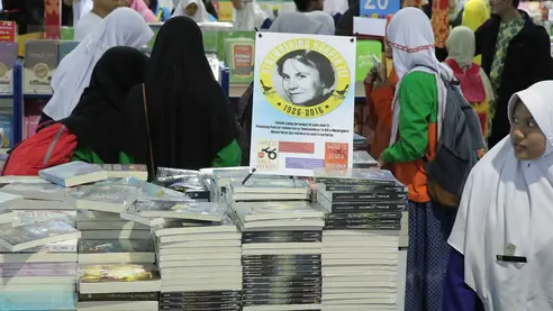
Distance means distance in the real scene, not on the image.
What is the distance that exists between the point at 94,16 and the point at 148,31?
1318 mm

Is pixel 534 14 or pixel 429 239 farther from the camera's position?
pixel 534 14

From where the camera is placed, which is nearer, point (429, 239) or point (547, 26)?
point (429, 239)

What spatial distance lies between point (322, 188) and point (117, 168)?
89 cm

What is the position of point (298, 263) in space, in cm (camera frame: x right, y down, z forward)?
(6, 30, 314)

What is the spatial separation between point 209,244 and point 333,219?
38 centimetres

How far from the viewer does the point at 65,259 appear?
3.12 m

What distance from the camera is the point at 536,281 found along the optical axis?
10.2ft

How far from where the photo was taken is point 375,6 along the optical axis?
6480mm

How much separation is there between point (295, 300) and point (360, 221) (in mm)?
299

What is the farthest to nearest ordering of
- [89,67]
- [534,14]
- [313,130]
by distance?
[534,14]
[89,67]
[313,130]

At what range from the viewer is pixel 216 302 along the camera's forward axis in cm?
305

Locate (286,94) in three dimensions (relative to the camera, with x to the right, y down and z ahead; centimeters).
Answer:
(3, -20, 371)

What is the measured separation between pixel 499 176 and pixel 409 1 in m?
9.40

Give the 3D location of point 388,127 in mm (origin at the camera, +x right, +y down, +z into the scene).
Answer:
(508, -128, 5206)

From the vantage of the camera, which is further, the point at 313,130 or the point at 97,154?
the point at 97,154

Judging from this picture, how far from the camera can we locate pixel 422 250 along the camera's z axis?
464cm

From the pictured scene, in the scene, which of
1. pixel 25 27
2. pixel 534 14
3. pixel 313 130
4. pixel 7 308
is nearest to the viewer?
pixel 7 308

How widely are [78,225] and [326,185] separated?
74 cm

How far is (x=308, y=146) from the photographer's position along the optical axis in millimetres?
3719

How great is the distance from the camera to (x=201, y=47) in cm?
449

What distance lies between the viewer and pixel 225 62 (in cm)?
731

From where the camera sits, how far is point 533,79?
7349 mm
